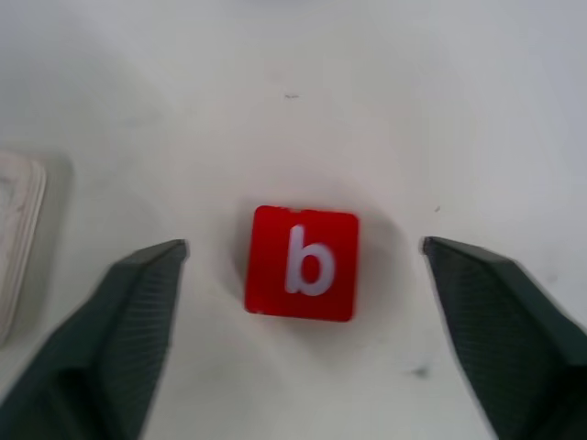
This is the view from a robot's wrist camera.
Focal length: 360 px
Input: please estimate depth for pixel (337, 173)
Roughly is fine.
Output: 0.12 metres.
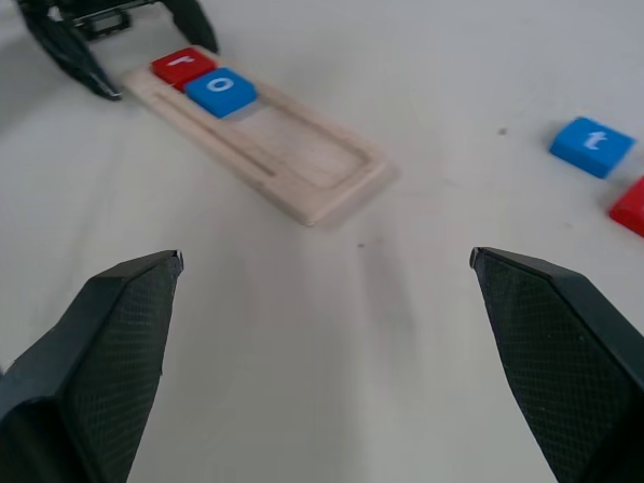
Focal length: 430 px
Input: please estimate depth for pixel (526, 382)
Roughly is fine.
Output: 0.08 metres.
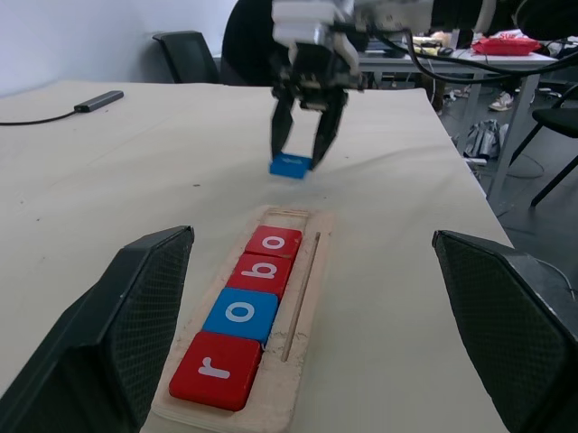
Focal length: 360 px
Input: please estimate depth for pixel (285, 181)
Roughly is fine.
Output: 0.33 metres.
